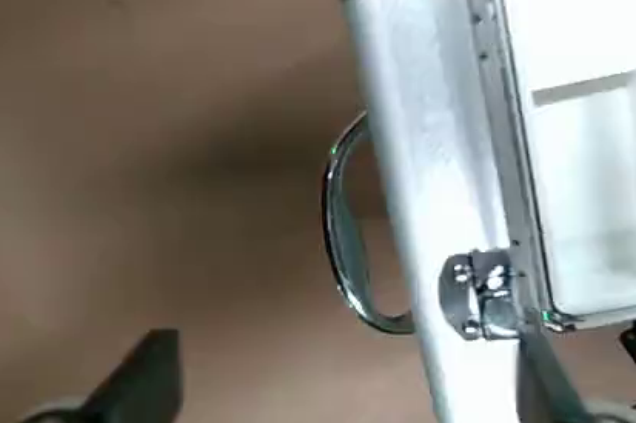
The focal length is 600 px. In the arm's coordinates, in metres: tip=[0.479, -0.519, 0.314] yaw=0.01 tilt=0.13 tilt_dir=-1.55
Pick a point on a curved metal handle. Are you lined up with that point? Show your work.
Curved metal handle: at (341, 233)
Spot straight below the gripper: (378, 112)
Gap right in the picture ≈ -0.012 m
Gap up in the picture ≈ -0.015 m
Picture right, in the arm's axes = (cos(yaw), sin(yaw)) = (cos(0.01), sin(0.01)) = (1.000, 0.010)
Picture up, in the arm's axes = (-sin(yaw), cos(yaw)) = (-0.010, 1.000)
Move = gap right × picture right + gap up × picture up = -0.012 × (1.000, 0.010) + (-0.015) × (-0.010, 1.000) = (-0.012, -0.015) m
New position = tip + move = (0.479, -0.519) + (-0.012, -0.015) = (0.467, -0.534) m
Length of the move = √((-0.012)² + (-0.015)²) = 0.019 m
Lined up (within 0.02 m)? 0.019 < 0.02, so yes
